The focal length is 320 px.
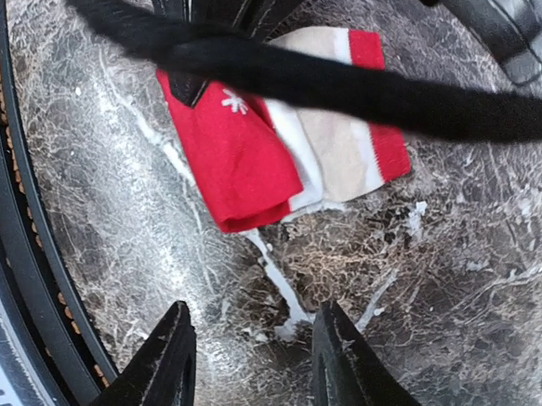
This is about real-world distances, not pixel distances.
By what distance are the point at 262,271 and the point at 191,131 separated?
0.07 metres

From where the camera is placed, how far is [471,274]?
14.5cm

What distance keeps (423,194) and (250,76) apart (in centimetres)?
9.8

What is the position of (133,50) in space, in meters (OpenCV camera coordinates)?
(-0.071, -0.080, 0.142)

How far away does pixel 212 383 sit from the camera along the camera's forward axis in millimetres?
140

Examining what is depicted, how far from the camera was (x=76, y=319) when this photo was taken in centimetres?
13.8

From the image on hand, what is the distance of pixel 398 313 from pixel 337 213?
0.196ft

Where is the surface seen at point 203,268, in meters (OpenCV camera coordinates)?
(-0.031, 0.030, 0.141)

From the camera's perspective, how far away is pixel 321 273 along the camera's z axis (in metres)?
0.14

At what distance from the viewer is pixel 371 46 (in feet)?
0.43

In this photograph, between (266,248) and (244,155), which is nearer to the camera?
(244,155)

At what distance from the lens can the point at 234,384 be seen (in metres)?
0.14

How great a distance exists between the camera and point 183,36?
9.9 centimetres

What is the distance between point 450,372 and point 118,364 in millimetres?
182

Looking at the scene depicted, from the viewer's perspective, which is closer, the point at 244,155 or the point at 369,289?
the point at 244,155

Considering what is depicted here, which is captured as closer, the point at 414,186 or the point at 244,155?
the point at 244,155

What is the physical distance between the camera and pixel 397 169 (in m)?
0.14

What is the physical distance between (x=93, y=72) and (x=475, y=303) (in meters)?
0.24

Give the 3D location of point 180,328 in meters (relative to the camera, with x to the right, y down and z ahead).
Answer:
(-0.020, 0.028, 0.065)

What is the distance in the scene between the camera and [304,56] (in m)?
0.13

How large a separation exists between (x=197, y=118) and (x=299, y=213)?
6.1 cm
